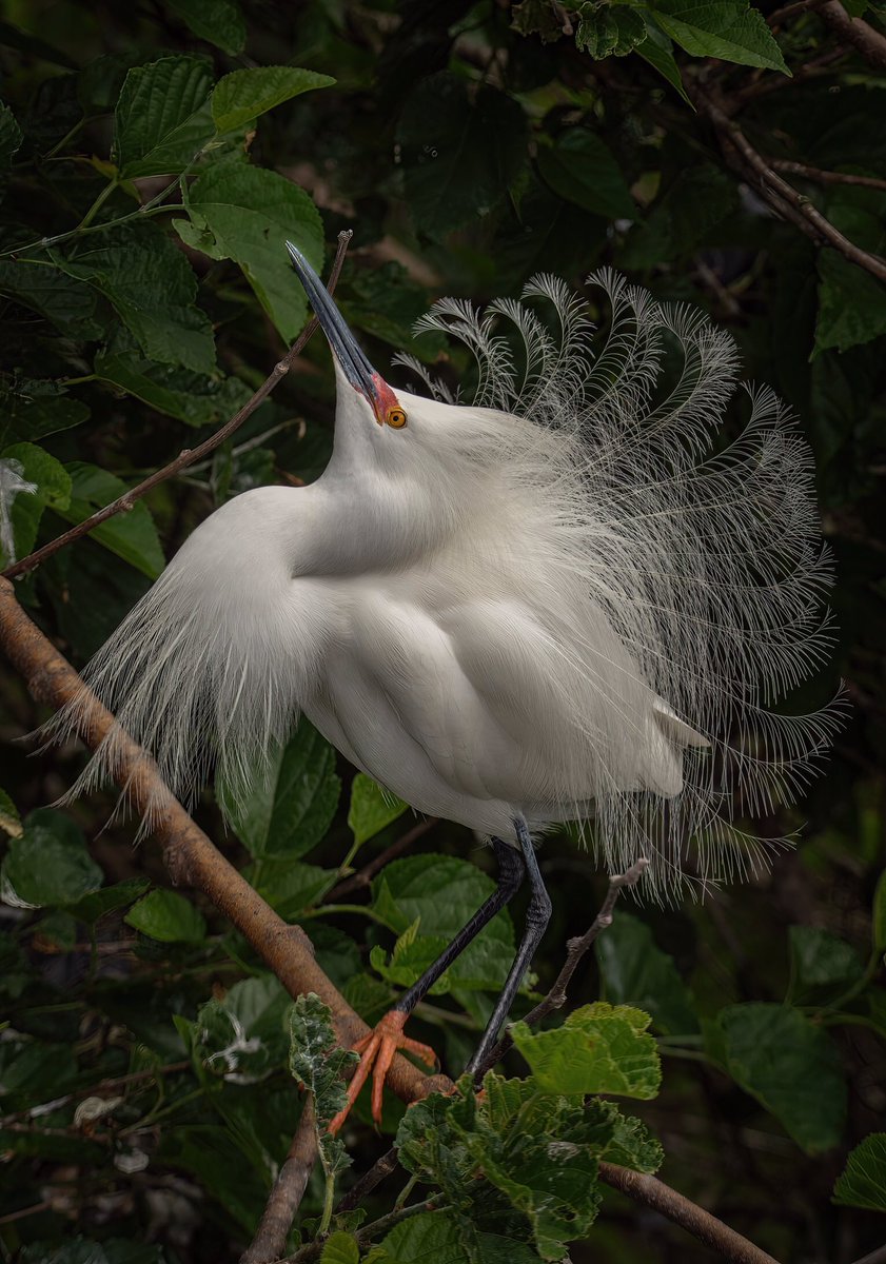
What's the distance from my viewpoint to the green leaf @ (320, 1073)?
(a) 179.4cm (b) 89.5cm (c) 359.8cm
(b)
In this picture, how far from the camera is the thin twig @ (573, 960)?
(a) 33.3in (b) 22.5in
(a)
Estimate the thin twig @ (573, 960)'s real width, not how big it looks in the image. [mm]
7mm.
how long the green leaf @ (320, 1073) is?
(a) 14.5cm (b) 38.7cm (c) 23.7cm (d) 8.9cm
(d)
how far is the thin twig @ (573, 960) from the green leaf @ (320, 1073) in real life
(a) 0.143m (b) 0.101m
(a)
